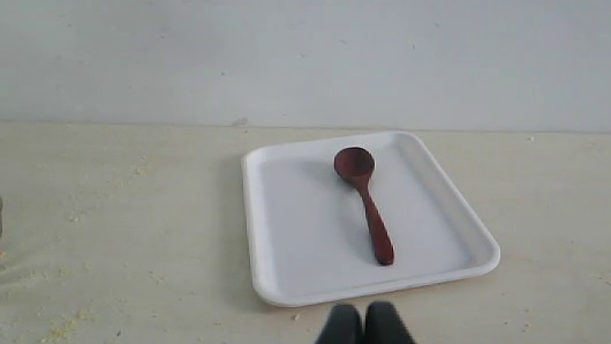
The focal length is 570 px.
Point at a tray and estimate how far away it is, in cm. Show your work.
Position in the image: (301, 229)
Opposite edges: (247, 231), (465, 200)
Span in the image = sqrt((465 - 247)**2 + (231 - 200)**2) = 220 px
True span ~ 19.8 cm
Depth = focal length * true span / span in the image = 570 * 19.8 / 220 = 51.3 cm
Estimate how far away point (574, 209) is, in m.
0.52
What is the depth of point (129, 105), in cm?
68.7
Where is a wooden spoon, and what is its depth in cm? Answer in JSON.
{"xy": [367, 200], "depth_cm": 52.8}
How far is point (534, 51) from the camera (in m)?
0.61
